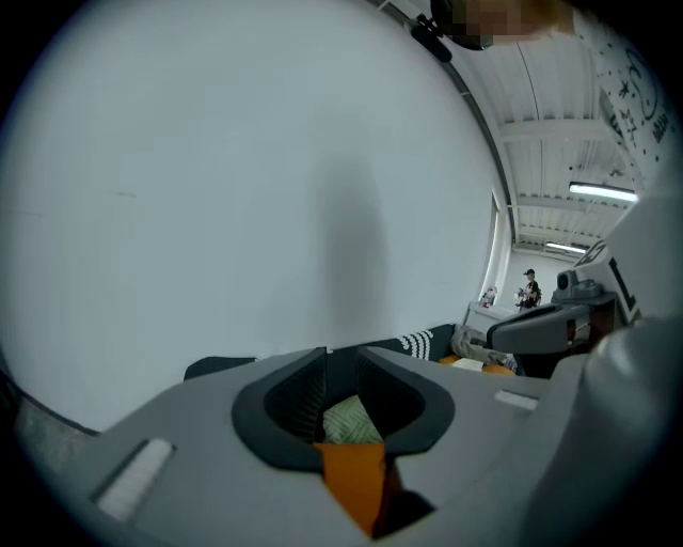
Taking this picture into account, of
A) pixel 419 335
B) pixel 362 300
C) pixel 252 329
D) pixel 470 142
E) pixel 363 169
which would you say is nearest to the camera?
pixel 252 329

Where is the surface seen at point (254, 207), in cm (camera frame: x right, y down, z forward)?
(-20.0, -14.4, 32.7)

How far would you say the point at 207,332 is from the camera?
0.308 m

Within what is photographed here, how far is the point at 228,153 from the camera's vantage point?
0.266 m

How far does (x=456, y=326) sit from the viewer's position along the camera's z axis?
1014 millimetres

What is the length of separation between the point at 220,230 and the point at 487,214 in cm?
211.7

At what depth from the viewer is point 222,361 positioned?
1.028 feet

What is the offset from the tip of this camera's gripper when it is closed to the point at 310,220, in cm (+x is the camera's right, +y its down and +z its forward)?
(-9.2, -18.5, 29.6)

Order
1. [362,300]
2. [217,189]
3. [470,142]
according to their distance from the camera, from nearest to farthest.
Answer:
[217,189]
[362,300]
[470,142]

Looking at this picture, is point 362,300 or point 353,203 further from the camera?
point 362,300

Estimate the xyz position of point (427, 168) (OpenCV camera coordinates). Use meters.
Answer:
(0.401, -0.483, 0.629)

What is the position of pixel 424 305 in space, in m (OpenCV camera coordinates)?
(0.443, 0.186, 0.804)

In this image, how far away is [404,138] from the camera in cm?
52.7

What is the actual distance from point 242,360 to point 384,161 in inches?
29.80

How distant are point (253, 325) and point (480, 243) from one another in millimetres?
1829

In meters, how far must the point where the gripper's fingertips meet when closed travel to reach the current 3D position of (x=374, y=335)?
0.571

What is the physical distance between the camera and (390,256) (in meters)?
0.591

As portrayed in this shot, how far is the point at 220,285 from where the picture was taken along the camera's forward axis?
314 mm

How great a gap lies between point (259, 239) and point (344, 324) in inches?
14.58

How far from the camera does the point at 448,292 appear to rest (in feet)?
3.168

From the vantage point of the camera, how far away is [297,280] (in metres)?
0.416

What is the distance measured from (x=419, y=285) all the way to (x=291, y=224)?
65.1 centimetres

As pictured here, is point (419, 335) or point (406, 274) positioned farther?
point (419, 335)

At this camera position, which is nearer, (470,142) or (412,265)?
(412,265)

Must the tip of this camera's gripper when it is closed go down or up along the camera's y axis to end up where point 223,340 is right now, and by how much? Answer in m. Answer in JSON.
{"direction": "down", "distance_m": 0.122}

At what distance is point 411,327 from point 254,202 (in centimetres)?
85.1

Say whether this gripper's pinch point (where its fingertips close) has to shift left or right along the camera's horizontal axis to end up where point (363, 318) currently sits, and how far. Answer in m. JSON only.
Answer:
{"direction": "right", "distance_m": 0.070}
